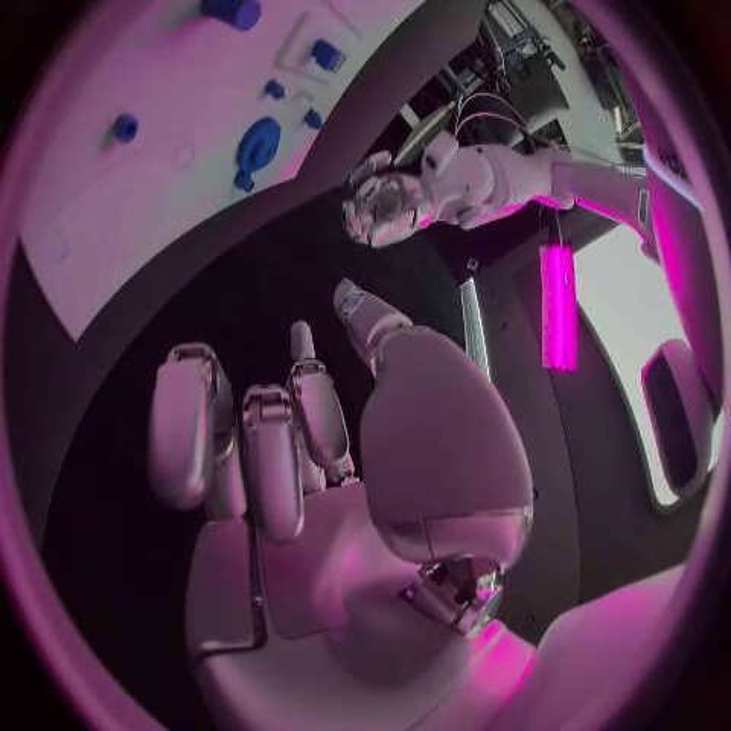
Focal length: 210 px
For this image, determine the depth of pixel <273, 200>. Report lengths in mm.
332 millimetres or so.
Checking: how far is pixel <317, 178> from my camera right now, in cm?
It's roughly 42.8 centimetres from the lens.
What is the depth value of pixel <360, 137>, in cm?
Its depth is about 41.0 centimetres.
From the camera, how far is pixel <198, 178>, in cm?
Roughly 13.4 centimetres from the viewpoint.
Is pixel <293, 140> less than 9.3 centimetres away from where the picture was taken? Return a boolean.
false
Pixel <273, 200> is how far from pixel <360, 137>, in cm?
About 28.5 centimetres apart.
